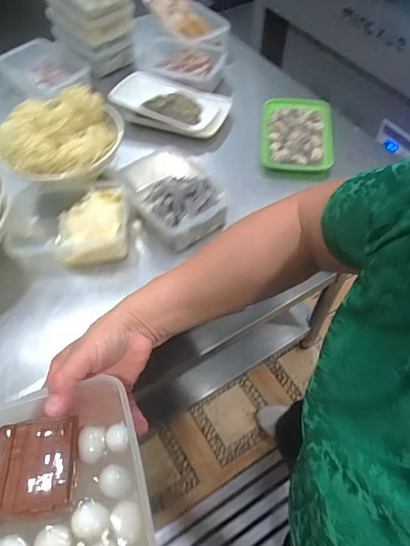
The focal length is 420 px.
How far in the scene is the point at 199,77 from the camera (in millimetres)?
878

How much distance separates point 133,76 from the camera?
0.881 meters

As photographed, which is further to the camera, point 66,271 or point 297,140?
point 297,140

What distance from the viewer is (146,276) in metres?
0.676

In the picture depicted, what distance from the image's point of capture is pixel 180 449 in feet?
3.983

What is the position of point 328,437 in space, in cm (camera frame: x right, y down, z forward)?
(8.1, 10.8, 27.4)

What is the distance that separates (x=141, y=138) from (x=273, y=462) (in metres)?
0.954

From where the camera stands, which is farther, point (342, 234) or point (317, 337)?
point (317, 337)

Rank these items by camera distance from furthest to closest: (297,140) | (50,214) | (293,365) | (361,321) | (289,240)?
(293,365), (297,140), (50,214), (289,240), (361,321)

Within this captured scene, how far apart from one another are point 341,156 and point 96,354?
1.526m

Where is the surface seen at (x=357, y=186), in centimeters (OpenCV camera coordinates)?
(12.5, -7.1, 34.2)

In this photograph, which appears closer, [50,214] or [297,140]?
[50,214]

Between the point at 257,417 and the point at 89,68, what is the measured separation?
40.12 inches

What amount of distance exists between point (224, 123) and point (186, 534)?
1.039 meters

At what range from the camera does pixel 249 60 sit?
3.181 ft

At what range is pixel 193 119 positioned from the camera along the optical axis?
0.851 m

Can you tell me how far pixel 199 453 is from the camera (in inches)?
47.84

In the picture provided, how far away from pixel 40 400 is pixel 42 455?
0.045 metres

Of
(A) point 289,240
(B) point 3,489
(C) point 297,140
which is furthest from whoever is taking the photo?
(C) point 297,140

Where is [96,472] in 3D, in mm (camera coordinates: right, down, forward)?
(-90, 165, 344)

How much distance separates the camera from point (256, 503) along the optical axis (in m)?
1.153

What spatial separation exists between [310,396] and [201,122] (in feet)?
2.200

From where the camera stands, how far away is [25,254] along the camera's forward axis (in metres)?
0.619
